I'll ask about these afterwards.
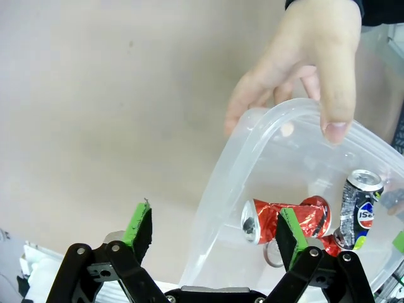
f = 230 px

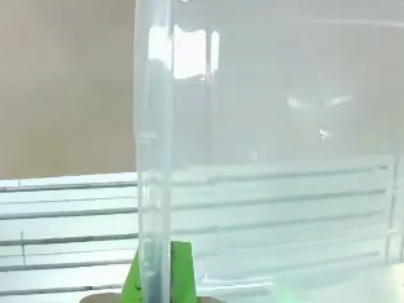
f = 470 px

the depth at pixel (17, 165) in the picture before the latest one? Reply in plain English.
32.5 centimetres, roughly.
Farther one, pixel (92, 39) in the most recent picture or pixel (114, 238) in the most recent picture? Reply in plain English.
Pixel (114, 238) in the most recent picture is further.
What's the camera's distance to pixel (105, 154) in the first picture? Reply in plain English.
Its depth is about 33.9 centimetres.
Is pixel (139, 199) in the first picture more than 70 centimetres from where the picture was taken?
no
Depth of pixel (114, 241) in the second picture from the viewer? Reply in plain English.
51.4 centimetres.
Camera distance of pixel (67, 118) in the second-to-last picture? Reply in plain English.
The camera is 31.4 centimetres from pixel (67, 118) in the second-to-last picture.
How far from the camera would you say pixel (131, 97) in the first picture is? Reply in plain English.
Approximately 31.7 centimetres.
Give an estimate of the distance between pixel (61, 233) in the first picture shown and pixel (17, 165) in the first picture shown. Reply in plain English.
Approximately 15.9 centimetres.
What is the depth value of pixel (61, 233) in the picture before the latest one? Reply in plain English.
The depth is 37.5 centimetres.
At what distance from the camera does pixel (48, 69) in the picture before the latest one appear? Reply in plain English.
About 28.5 centimetres from the camera.
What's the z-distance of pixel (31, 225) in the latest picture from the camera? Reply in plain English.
Approximately 47.9 centimetres.
